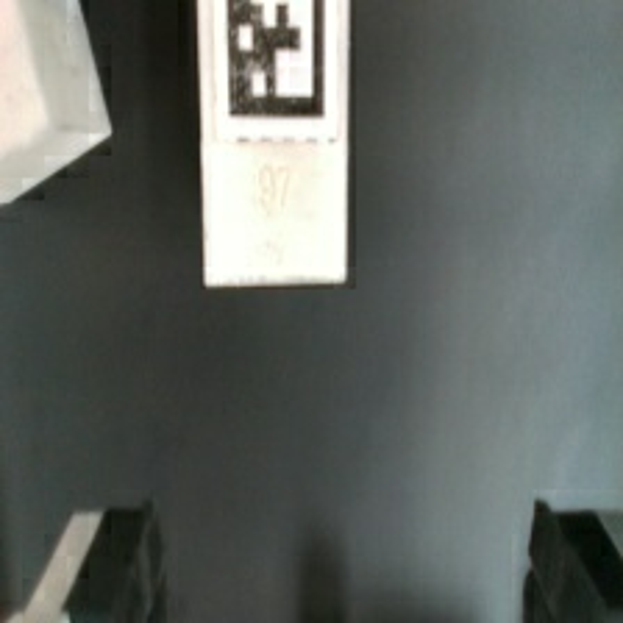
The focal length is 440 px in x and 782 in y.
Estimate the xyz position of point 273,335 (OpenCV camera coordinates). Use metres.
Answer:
(-0.012, 0.005, 0.125)

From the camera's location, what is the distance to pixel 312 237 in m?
0.092

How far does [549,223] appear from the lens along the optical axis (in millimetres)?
126

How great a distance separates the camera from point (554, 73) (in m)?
0.121

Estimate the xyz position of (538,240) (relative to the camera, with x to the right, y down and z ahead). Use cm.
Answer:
(6.3, -1.1, 12.6)

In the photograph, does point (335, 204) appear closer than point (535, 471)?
Yes

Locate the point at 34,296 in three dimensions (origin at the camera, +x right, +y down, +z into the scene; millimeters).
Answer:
(-77, -2, 121)

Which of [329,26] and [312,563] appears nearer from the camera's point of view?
[329,26]

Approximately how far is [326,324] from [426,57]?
0.049 m

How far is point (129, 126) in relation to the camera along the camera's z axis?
0.117m

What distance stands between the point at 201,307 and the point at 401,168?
0.060 meters

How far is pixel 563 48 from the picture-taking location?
0.120 metres

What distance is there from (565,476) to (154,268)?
0.127m

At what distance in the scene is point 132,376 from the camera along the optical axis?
125mm

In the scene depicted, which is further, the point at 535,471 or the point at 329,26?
the point at 535,471

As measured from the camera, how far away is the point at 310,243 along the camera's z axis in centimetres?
9.2

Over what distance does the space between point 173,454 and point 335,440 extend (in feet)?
0.154

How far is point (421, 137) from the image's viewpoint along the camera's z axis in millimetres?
121

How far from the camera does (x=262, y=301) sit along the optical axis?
4.89 inches

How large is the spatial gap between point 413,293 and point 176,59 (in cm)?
7.4
